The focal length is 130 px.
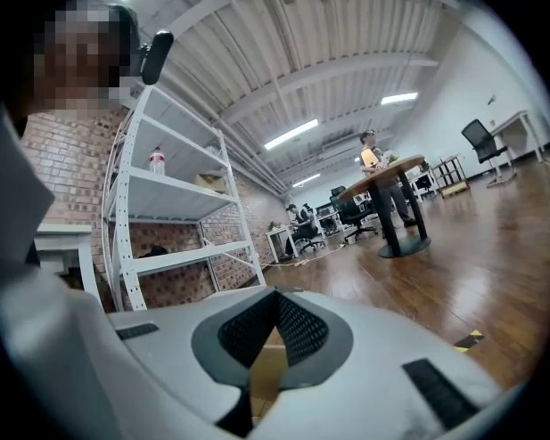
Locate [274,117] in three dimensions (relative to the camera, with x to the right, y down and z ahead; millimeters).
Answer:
(-17, -2204, 2464)

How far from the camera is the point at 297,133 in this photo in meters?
2.38

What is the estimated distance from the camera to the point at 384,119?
291.3cm

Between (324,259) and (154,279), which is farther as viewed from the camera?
(324,259)

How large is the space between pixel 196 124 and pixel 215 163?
495 millimetres

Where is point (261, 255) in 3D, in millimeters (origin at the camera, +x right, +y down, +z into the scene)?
(-270, 710, 2649)

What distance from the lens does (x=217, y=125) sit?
2020 mm

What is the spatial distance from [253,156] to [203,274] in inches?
113.36

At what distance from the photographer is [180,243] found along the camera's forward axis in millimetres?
1168

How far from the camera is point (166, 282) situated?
2.925 ft

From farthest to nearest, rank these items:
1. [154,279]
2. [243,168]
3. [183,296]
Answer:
[243,168] → [183,296] → [154,279]

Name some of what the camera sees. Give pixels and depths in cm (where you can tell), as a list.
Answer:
- office chair [477, 136]
- round table [393, 167]: 76.1 cm
- brick wall [62, 163]

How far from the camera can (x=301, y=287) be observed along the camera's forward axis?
125.4 cm

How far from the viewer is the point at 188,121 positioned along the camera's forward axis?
40.28 inches

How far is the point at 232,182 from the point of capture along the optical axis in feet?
4.25

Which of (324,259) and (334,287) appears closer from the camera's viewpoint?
(334,287)

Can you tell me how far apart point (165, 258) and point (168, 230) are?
0.82 metres

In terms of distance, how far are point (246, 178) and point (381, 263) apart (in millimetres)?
3320
